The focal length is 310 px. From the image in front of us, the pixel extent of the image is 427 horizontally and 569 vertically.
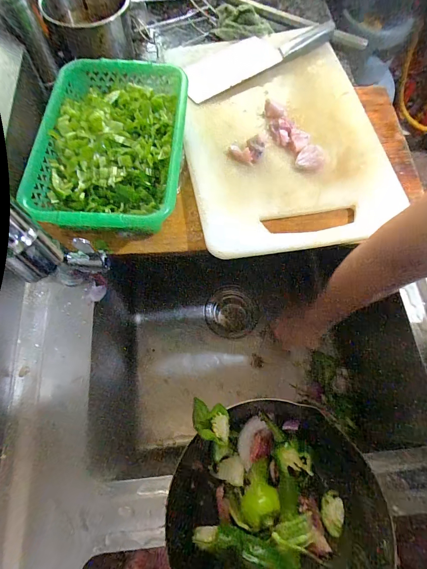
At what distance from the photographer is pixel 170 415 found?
0.58 m

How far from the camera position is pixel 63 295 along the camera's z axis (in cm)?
40.9

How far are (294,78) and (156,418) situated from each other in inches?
25.07

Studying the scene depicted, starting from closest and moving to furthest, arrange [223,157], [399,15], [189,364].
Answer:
[223,157]
[189,364]
[399,15]

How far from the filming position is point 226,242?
0.41 m

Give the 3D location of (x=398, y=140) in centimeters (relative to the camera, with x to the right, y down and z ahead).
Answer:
(29.5, -23.1, 49.9)

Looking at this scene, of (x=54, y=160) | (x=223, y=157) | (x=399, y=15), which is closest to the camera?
(x=54, y=160)

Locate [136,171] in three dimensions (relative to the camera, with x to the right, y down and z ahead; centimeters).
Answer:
(-9.8, -14.5, 40.1)

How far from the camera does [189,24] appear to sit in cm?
58.5

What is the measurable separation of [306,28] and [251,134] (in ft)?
0.90

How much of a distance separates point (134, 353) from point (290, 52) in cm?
60.9

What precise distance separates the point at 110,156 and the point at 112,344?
0.35 meters

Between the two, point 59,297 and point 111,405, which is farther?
point 111,405

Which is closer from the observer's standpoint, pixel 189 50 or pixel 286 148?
pixel 286 148

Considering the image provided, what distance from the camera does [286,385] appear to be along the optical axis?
0.60 meters

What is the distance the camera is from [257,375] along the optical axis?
1.997 feet

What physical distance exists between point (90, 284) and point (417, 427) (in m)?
0.45

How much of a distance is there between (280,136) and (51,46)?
1.235ft

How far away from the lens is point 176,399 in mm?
591

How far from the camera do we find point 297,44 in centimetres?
54.0

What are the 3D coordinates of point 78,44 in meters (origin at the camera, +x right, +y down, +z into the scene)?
(-0.210, -0.374, 0.486)

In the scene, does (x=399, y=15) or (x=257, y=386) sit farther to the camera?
(x=399, y=15)

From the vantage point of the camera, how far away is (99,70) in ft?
1.48
